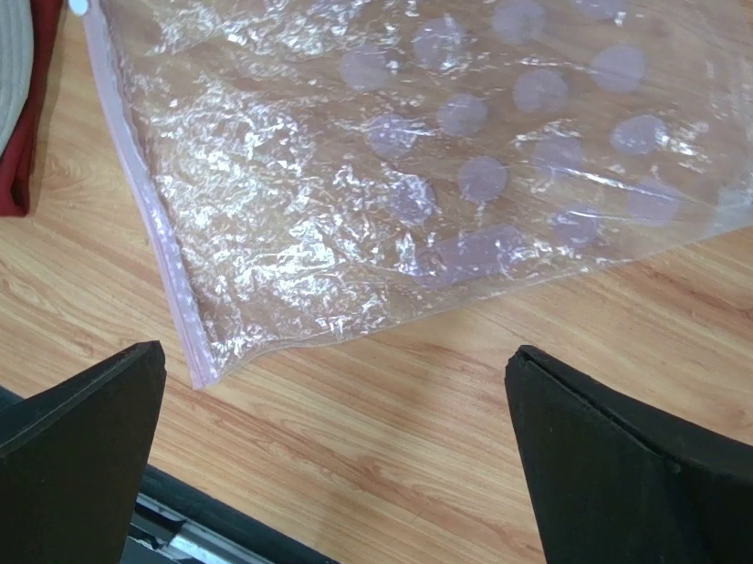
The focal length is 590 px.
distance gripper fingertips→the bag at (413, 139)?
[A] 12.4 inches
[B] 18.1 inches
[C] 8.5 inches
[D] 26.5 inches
[C] 8.5 inches
